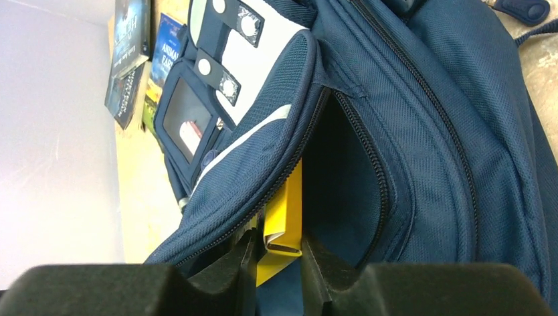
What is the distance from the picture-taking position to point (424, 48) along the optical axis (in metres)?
0.148

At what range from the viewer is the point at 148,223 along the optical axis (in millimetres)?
621

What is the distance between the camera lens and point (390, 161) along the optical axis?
130 millimetres

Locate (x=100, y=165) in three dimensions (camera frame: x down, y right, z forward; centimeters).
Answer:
(1.8, -45.4, 73.8)

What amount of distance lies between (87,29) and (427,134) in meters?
0.920

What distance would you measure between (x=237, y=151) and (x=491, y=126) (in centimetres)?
11.9

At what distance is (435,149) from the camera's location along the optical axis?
0.130 metres

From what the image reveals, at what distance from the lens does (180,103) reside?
14.39 inches

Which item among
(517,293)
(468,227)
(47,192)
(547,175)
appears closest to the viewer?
(517,293)

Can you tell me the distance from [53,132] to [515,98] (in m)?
0.846

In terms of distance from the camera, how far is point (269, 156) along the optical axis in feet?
0.371

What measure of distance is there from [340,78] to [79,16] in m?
0.870

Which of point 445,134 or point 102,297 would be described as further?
point 445,134

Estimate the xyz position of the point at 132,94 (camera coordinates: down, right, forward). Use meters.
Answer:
(-0.130, -0.298, 0.592)

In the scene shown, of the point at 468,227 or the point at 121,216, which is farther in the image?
the point at 121,216

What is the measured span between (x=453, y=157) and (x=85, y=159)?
2.663 ft

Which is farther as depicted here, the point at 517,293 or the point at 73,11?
the point at 73,11

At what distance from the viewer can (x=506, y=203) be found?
12.6 centimetres

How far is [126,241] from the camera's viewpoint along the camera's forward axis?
726 millimetres

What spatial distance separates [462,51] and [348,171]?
8.1 centimetres

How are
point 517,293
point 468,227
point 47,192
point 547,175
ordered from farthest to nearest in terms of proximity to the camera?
point 47,192 > point 547,175 > point 468,227 > point 517,293

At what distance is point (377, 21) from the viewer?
15.9cm

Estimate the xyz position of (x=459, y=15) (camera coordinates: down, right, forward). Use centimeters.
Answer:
(-7.3, 9.2, 14.5)
